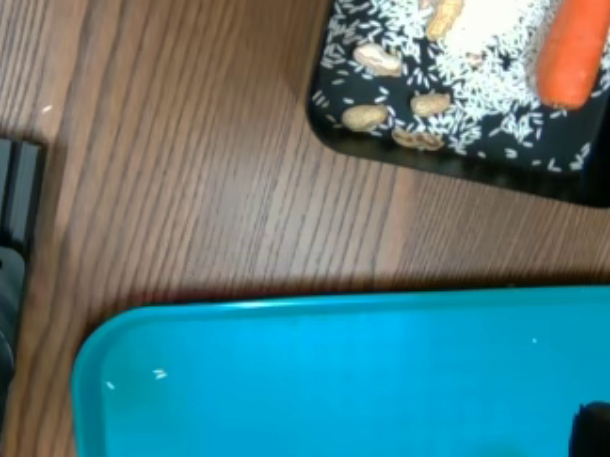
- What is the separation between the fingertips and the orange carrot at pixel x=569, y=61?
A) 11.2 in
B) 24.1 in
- A
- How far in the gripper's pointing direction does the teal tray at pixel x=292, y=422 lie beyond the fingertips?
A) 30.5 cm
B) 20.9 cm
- B
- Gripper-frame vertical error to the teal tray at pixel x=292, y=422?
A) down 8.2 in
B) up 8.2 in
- A
